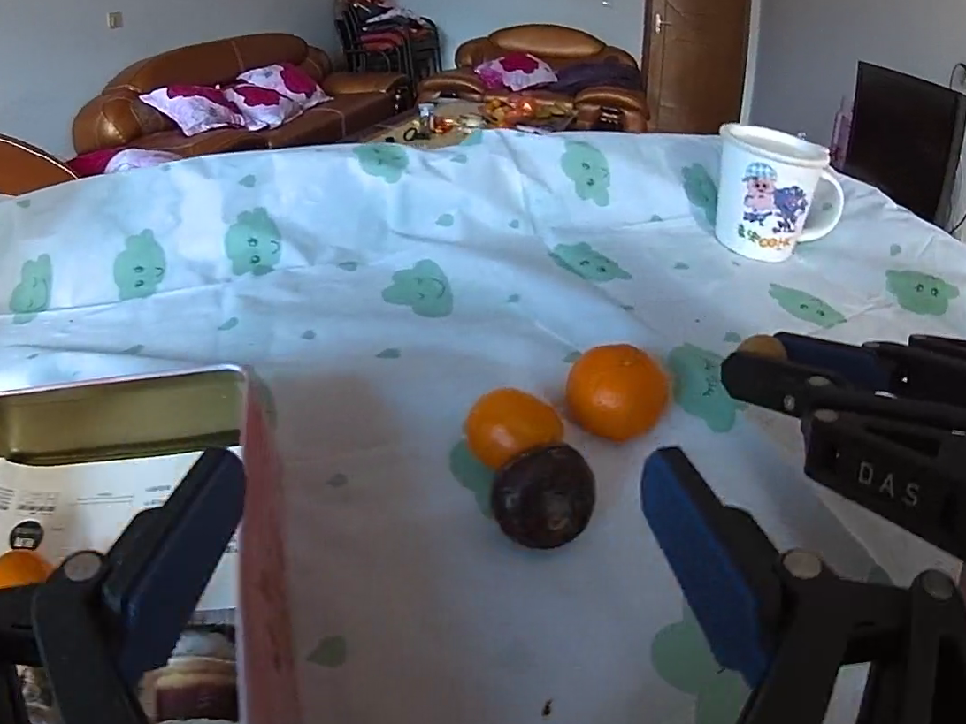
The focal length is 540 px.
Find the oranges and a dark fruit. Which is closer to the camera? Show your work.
Oranges: at (512, 427), depth ≈ 20.4 cm
Dark fruit: at (543, 495), depth ≈ 17.7 cm
Comparison: 17.7 < 20.4
Answer: dark fruit
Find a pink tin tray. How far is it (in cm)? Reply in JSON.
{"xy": [267, 542], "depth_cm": 15.7}
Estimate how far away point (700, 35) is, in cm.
355.6
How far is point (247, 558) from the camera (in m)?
0.13
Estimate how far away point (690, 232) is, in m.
0.44
